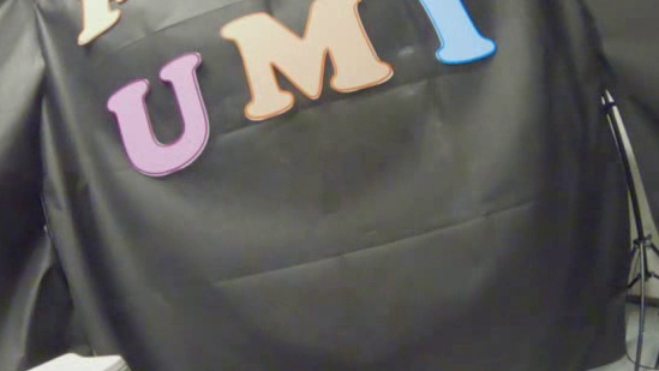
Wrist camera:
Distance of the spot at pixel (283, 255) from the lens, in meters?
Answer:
0.760 meters
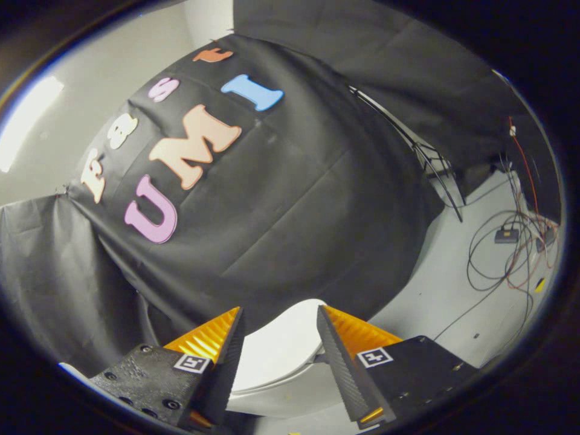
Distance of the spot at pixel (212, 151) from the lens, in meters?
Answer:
0.659 meters
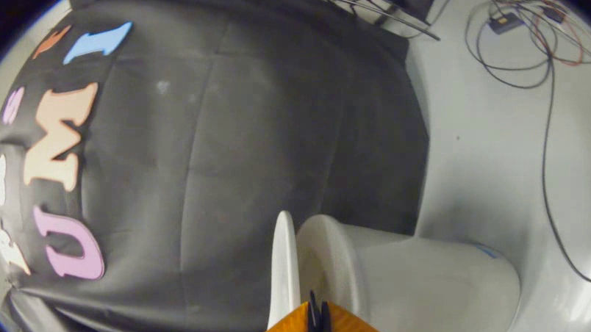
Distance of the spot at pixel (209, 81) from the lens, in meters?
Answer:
0.460 meters
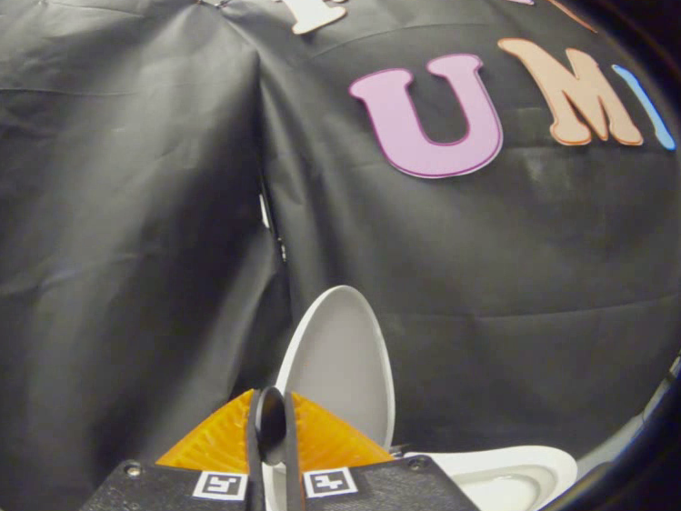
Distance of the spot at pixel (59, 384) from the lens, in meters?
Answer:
0.177 meters
